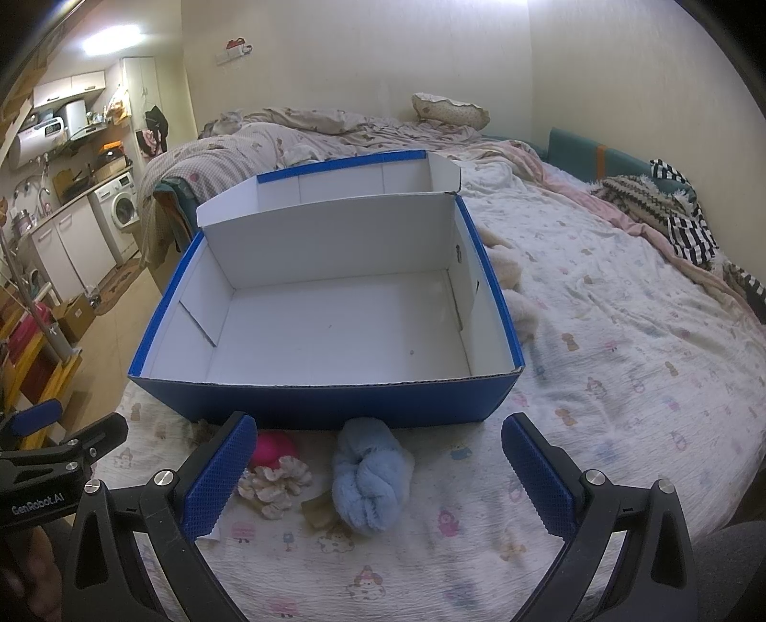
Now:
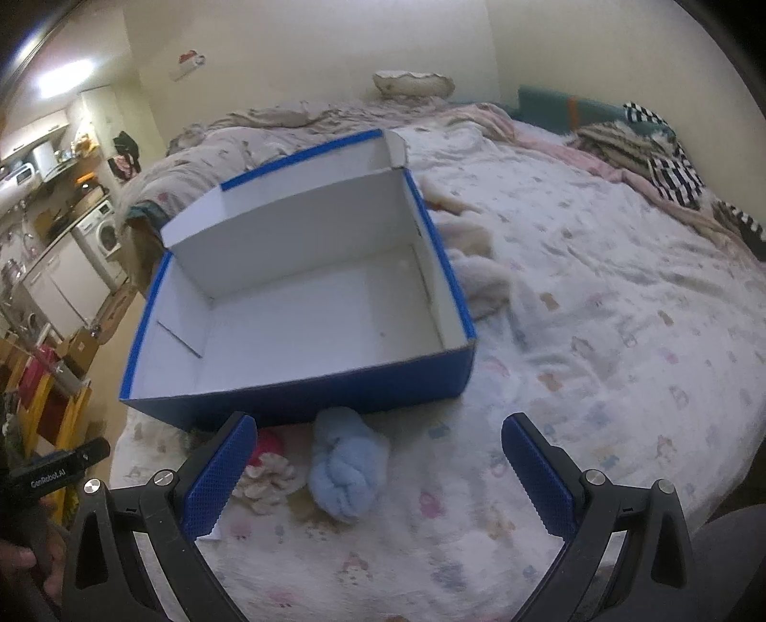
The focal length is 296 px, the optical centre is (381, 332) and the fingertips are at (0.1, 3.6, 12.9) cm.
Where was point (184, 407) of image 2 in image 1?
[197, 396]
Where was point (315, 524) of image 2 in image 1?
[328, 534]
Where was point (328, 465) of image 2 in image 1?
[356, 475]
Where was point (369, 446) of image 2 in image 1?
[397, 461]
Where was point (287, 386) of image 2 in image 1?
[317, 391]
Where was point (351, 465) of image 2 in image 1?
[382, 478]
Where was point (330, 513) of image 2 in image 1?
[352, 524]
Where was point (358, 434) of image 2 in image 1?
[389, 447]
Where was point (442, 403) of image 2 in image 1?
[465, 426]
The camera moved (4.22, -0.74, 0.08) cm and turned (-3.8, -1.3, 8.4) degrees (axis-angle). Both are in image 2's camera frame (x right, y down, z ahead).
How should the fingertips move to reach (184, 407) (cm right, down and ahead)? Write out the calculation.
Same point in image 1: (197, 396)
Lens distortion: too large to triangulate
Depth: about 21.7 cm
Right of the camera: about -17.8 cm
Down from the camera: about 6.8 cm
From the fingertips = (right, down, depth) - fingertips = (-17.8, 6.8, 21.7) - (0.1, 3.6, 12.9) = (-17.9, 3.2, 8.8) cm
Between the fingers? no
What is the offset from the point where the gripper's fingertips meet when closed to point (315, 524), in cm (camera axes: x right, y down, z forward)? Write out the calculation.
Same point in image 1: (328, 534)
Lens distortion: too large to triangulate
Depth: about 21.4 cm
Right of the camera: about -5.8 cm
Down from the camera: about 16.8 cm
From the fingertips = (right, down, depth) - fingertips = (-5.8, 16.8, 21.4) - (0.1, 3.6, 12.9) = (-5.9, 13.2, 8.5) cm
Between the fingers? no
